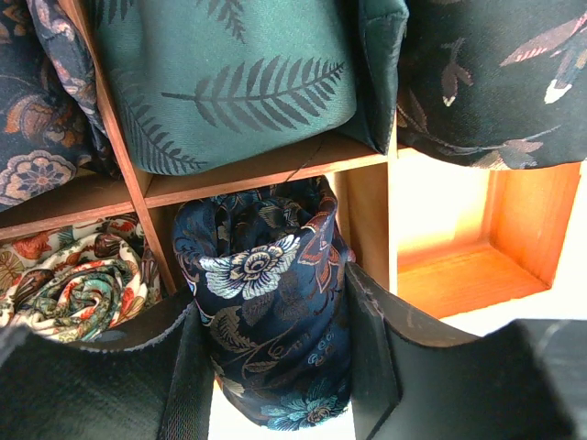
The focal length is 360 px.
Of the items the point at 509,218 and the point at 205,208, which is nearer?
the point at 205,208

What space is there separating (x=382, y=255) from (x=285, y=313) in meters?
0.061

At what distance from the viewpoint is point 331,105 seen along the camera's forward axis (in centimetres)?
8.8

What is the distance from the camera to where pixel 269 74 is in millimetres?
78

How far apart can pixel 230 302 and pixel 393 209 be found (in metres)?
0.070

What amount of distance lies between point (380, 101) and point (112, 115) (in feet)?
0.236

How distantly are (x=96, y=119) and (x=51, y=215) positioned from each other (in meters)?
0.036

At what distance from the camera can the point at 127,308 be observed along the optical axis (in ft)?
0.356

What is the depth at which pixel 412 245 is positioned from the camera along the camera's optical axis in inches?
7.77

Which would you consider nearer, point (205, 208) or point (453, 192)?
point (205, 208)

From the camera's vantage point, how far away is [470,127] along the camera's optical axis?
0.321 feet

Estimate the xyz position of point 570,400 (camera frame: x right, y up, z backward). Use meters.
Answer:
(0.025, -0.016, -0.032)

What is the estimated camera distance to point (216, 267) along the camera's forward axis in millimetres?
96

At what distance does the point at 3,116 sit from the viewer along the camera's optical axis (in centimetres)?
8.5

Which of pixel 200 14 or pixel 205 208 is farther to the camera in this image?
pixel 205 208

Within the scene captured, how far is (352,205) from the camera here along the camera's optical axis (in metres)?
0.166

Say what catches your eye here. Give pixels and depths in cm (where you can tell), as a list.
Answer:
- rolled tie [261,261]
- wooden tray [459,275]: 19.1 cm

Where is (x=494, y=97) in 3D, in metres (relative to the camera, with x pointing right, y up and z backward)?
(0.050, 0.031, -0.089)
